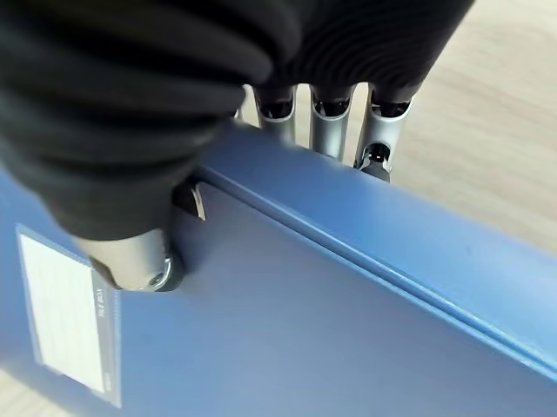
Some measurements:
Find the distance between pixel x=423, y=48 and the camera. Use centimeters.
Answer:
6.7 centimeters
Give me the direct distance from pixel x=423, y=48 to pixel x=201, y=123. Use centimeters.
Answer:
5.7 centimeters
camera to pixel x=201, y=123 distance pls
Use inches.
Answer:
2.5 inches
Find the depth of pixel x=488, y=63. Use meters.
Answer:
0.168 meters
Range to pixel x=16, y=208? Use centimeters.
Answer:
11.2 centimeters
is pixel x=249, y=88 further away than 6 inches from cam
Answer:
yes
